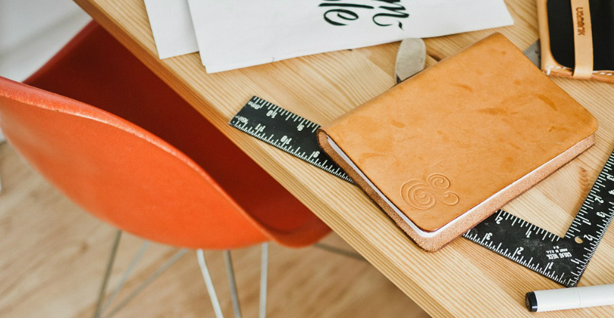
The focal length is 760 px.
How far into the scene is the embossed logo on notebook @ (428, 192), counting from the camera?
608 mm
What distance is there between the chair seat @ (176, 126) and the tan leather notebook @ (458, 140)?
367 mm
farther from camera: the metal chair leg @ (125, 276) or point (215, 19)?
the metal chair leg @ (125, 276)
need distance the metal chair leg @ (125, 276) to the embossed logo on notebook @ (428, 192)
577 mm
